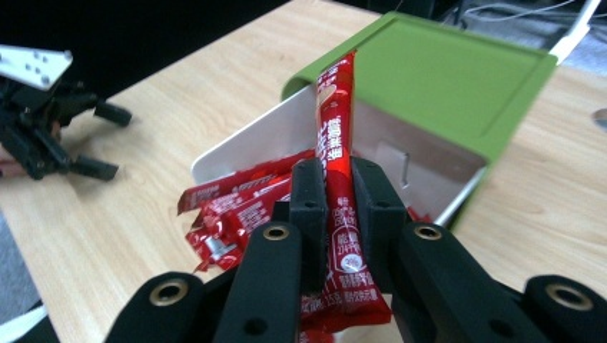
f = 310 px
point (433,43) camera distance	24.1 centimeters
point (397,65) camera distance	22.5 centimeters
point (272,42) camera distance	52.5 centimeters
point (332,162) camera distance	11.4 centimeters
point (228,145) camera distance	21.3 centimeters
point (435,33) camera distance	25.1 centimeters
